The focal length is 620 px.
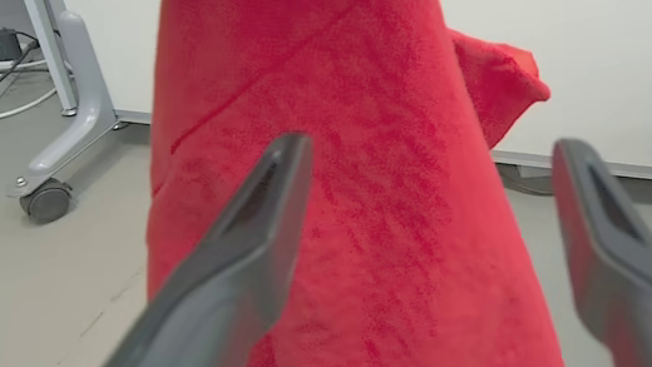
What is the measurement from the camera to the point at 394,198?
0.134m

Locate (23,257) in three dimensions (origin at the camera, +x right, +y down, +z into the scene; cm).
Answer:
(-39.6, 9.5, 89.7)

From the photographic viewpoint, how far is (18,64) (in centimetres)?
135.7

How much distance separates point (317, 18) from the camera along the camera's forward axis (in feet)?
0.396

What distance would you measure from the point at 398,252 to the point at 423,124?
0.030 m

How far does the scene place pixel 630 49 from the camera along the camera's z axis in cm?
66.7

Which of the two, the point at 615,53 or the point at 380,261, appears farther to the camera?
the point at 615,53

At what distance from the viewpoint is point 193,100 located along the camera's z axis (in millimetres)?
134

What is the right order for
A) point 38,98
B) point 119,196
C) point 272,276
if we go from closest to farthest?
point 272,276 < point 119,196 < point 38,98

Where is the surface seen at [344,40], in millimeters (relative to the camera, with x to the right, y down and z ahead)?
(3, -29, 122)

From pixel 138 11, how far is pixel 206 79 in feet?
2.724

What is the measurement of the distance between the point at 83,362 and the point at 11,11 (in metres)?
1.284

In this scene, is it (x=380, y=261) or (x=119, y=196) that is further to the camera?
(x=119, y=196)

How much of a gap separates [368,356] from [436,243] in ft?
0.103

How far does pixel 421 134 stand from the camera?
0.128m

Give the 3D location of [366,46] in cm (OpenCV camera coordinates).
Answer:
(0.8, -2.7, 12.2)

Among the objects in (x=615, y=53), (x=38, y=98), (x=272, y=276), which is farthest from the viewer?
(x=38, y=98)

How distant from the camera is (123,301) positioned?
803 mm

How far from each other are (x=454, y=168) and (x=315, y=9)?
0.045 metres

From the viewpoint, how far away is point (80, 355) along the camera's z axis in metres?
0.749

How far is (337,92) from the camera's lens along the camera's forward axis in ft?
0.415

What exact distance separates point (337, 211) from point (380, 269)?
17 mm
